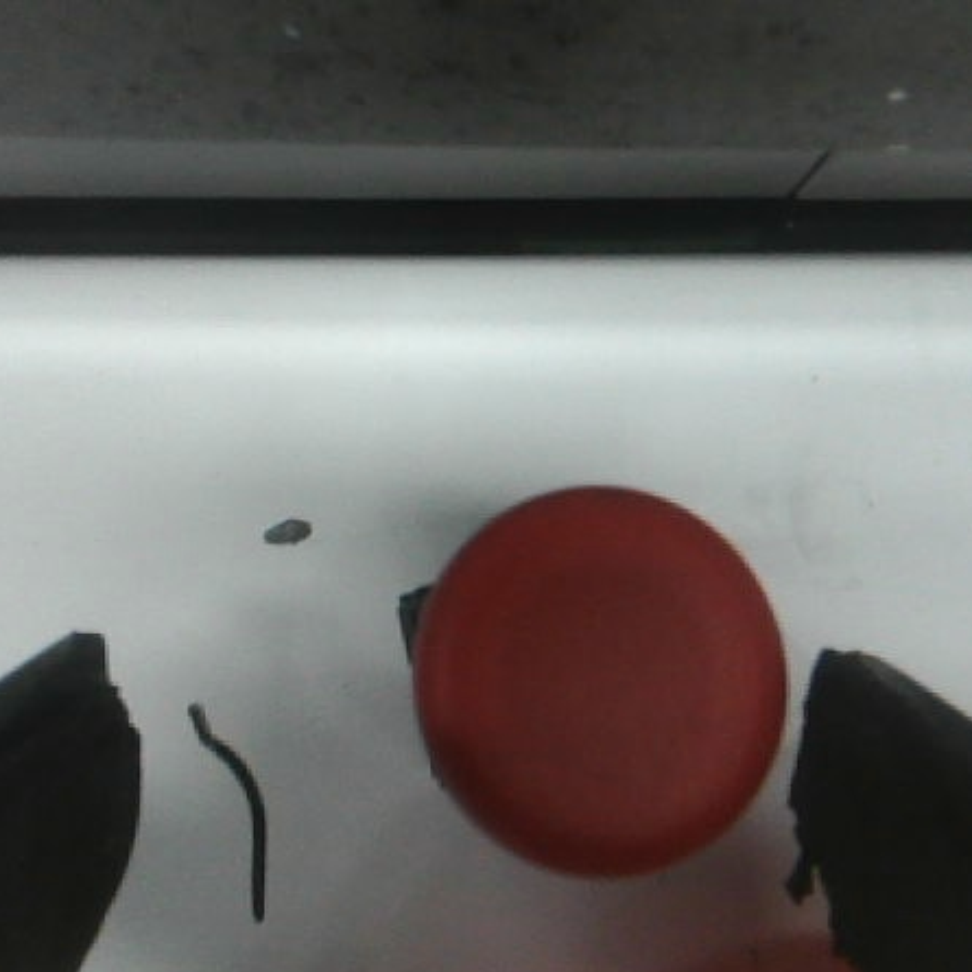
Q: Tell me the width of the red button located at (x=601, y=656) in the real world. Report lengths in cm. Leave out the unit.
A: 4.0
Q: So how far away from us is the red button located at (x=601, y=656) in this picture (cm)? Leave out the unit.
A: 11.2
